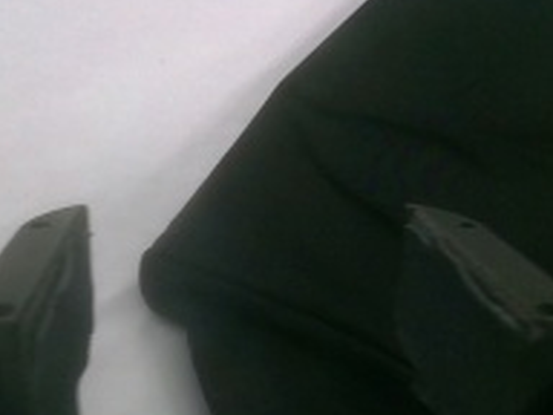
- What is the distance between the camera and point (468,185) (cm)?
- Looks like 18.7 cm.
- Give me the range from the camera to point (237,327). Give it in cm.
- 13.6 cm, roughly.
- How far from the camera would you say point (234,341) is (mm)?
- Roughly 135 mm.
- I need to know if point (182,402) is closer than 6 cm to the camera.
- no
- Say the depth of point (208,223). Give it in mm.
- 146 mm from the camera.
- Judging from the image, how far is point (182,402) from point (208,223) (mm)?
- ~41 mm
